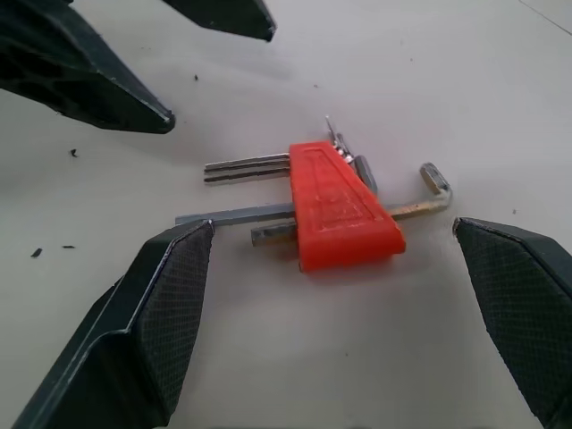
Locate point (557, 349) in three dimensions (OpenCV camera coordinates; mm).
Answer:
(49, 24, 62)

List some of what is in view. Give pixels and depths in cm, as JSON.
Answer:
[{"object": "thin grey L-shaped hex key", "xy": [440, 182], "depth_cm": 12.3}]

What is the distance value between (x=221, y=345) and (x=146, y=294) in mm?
35

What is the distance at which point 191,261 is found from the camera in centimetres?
8.3

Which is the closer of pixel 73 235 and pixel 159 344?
pixel 159 344

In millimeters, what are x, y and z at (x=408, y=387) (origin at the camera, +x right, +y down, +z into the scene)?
(30, 41, 84)

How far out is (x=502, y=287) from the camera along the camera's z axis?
0.255 ft

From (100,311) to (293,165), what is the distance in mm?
75

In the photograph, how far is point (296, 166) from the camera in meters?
0.117

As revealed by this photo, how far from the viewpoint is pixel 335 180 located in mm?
111

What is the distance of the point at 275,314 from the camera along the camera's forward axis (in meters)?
0.097

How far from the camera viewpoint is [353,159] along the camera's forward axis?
0.132m

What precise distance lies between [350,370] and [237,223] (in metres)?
0.056

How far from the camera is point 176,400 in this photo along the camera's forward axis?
0.224 feet

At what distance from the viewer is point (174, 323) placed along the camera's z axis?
0.229ft

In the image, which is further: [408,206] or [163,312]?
[408,206]
